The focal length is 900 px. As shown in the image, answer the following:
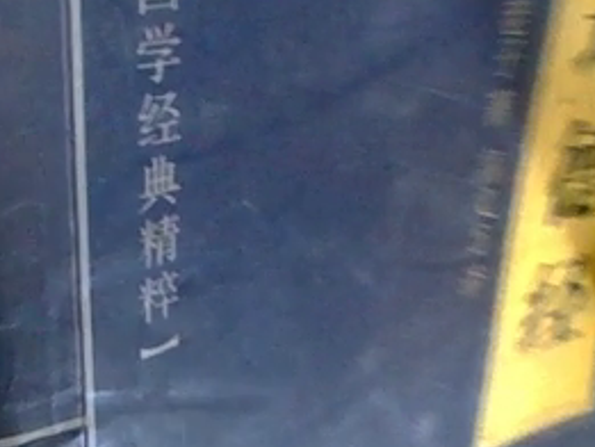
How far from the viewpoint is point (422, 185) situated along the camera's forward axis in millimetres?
111

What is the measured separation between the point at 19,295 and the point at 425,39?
5.4 centimetres

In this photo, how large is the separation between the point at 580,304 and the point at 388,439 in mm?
41

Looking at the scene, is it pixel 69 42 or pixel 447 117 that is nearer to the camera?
pixel 69 42

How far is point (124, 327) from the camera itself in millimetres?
84

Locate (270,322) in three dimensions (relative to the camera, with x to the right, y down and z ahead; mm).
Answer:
(-3, 11, 99)

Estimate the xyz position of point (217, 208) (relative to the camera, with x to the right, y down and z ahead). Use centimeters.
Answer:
(-0.8, -0.1, 9.0)

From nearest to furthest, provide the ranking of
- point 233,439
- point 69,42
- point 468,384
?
point 69,42, point 233,439, point 468,384

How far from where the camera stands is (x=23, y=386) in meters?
0.078

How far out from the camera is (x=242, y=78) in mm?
88

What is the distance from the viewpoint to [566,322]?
0.468ft

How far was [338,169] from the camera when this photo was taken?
100 mm

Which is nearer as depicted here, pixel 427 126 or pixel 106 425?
pixel 106 425

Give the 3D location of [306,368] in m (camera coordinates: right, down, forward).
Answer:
(0.001, 0.017, 0.105)

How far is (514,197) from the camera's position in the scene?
12.5 cm

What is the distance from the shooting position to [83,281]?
8.0cm

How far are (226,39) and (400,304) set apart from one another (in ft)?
0.145

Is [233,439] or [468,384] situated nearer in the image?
[233,439]

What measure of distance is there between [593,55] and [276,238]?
0.055 meters

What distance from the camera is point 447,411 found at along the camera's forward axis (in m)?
0.128

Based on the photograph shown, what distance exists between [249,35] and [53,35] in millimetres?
21

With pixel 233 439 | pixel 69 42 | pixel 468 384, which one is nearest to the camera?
pixel 69 42
